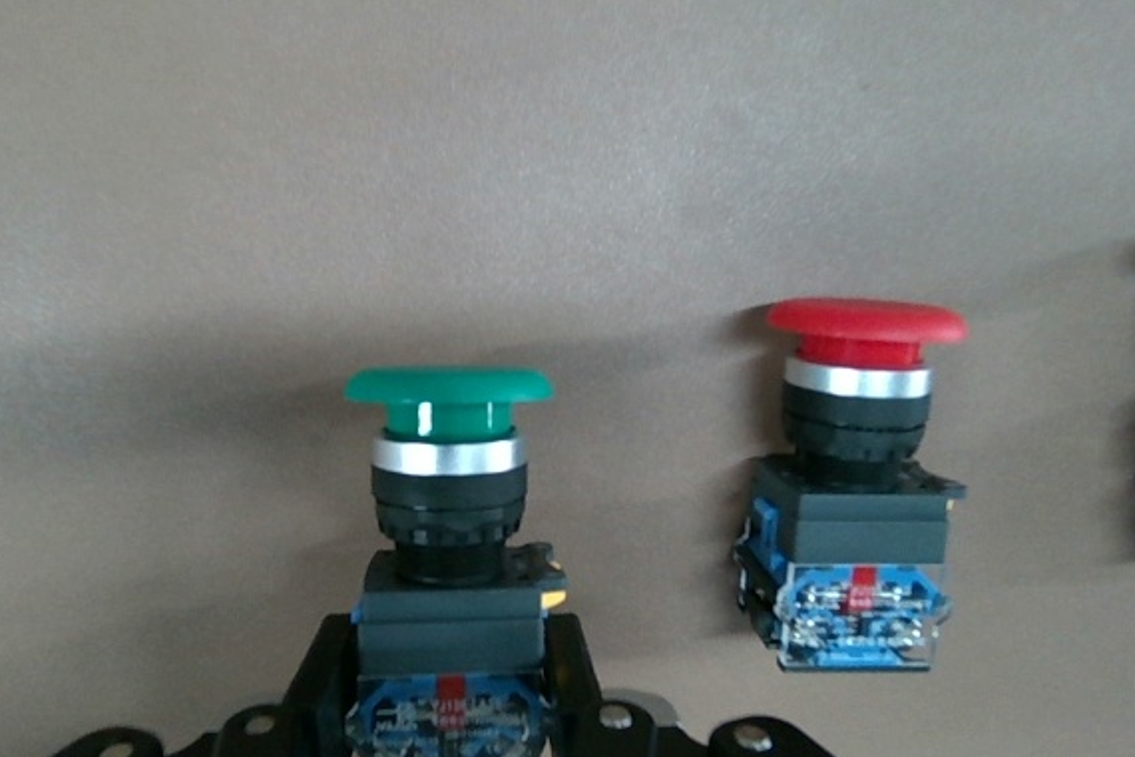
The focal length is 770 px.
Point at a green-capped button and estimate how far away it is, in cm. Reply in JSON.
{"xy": [439, 405], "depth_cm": 14.1}
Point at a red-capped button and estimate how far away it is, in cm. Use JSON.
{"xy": [849, 331], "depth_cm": 15.1}
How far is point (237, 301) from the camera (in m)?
0.174
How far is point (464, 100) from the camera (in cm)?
17.0
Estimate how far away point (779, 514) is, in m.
0.163
